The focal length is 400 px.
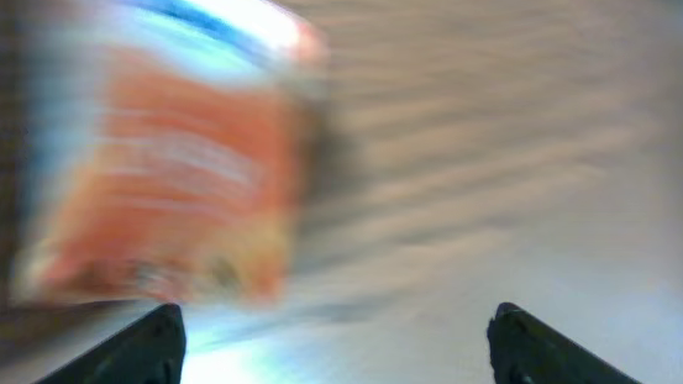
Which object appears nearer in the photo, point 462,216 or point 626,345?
point 462,216

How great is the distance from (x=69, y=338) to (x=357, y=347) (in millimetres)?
88

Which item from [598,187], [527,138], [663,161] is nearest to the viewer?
[527,138]

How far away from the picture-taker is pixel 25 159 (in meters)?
0.092

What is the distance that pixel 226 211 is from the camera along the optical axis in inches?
4.61

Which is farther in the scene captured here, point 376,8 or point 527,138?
point 527,138

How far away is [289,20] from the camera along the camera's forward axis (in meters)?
0.126

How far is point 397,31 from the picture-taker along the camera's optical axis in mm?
148

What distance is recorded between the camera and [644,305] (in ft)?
0.835

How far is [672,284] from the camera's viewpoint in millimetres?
275

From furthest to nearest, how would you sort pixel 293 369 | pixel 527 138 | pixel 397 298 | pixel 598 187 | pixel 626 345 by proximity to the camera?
1. pixel 626 345
2. pixel 598 187
3. pixel 527 138
4. pixel 397 298
5. pixel 293 369

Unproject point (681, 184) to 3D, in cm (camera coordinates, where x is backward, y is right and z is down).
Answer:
(-28.0, 23.6, -0.5)

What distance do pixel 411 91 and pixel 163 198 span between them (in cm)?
9.6

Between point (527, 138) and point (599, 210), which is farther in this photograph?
point (599, 210)

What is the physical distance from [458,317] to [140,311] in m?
0.122

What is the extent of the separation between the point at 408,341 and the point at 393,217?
4.8 centimetres

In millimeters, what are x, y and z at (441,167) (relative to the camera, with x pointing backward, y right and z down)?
(-161, 40, -10)

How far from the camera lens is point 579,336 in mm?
217

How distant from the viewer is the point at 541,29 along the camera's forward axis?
0.194m

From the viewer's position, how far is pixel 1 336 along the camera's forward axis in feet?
0.298

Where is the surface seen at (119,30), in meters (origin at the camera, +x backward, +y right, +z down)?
(-0.101, -0.058, -0.042)

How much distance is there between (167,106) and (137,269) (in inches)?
1.75

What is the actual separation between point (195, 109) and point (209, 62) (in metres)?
0.014
